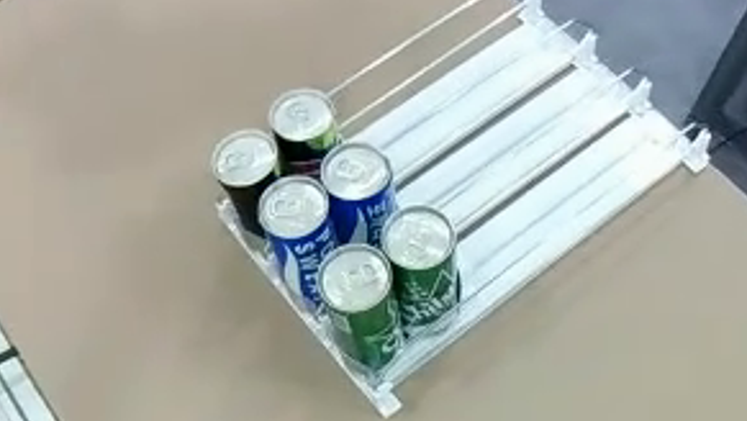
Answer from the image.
the green can at column 419, row 240 width estimate: 4.6 cm
the green can at column 419, row 240 range from camera: 64.6 cm
closest between the rack at column 532, row 145 and the blue can at column 355, row 170: The blue can
